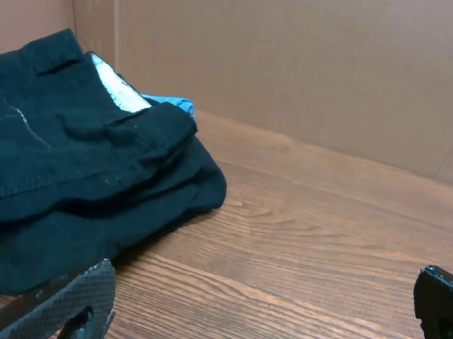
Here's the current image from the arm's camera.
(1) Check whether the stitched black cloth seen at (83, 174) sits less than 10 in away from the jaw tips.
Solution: yep
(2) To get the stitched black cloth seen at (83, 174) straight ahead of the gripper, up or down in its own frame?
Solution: down
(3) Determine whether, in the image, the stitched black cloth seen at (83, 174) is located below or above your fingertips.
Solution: above
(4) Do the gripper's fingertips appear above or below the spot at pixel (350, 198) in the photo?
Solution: below
